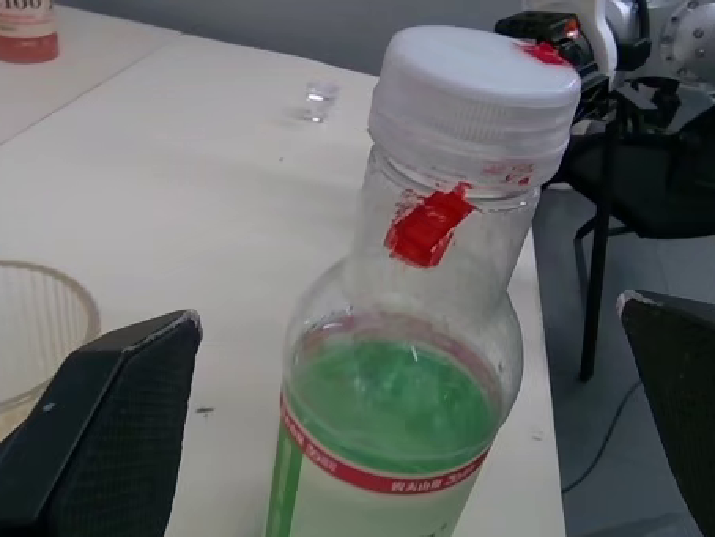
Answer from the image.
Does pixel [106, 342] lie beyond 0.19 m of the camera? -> No.
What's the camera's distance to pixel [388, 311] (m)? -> 0.151
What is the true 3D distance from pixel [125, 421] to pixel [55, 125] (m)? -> 0.479
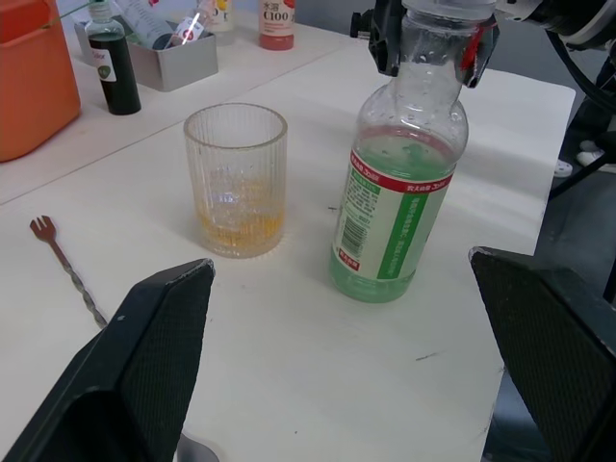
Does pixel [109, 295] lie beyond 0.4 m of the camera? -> No.
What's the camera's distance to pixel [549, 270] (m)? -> 0.075
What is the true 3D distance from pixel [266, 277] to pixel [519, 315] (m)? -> 0.215
